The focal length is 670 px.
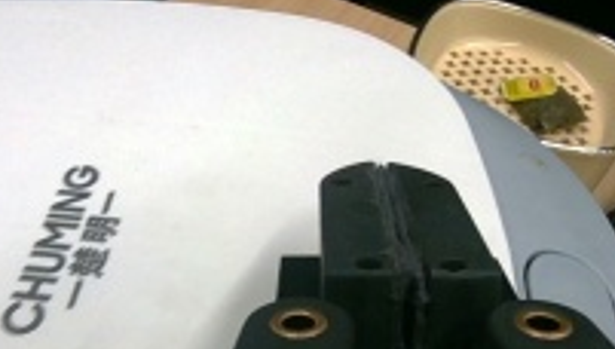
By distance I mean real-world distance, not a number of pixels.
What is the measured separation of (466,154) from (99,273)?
0.273 ft

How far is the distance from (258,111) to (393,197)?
56mm

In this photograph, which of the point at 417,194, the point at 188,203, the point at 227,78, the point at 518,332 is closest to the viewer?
the point at 518,332

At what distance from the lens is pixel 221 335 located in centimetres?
10.8

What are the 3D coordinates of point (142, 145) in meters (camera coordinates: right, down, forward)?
(-0.034, -0.006, 0.139)

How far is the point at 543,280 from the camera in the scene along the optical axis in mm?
127

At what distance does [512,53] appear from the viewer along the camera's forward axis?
0.466 metres

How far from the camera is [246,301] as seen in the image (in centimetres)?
11.3

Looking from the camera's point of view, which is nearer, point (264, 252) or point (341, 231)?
point (341, 231)

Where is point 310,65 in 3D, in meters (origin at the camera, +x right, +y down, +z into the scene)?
(0.001, -0.026, 0.166)

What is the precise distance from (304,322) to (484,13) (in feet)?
1.401

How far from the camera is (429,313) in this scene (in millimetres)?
81

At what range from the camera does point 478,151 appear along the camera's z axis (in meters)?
0.153

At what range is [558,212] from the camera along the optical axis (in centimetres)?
14.5

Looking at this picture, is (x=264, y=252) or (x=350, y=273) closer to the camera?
(x=350, y=273)

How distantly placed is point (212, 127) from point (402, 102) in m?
0.046

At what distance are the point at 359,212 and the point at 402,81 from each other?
0.077 meters

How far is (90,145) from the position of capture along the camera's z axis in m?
0.137

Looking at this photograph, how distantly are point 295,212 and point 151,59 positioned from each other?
0.193 feet

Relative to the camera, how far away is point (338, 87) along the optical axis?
0.161 m

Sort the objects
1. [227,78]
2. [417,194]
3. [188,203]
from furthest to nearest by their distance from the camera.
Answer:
[227,78] → [188,203] → [417,194]

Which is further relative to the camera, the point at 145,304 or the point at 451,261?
the point at 145,304

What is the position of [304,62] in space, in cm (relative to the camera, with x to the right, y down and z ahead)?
(-0.1, -2.7, 16.7)
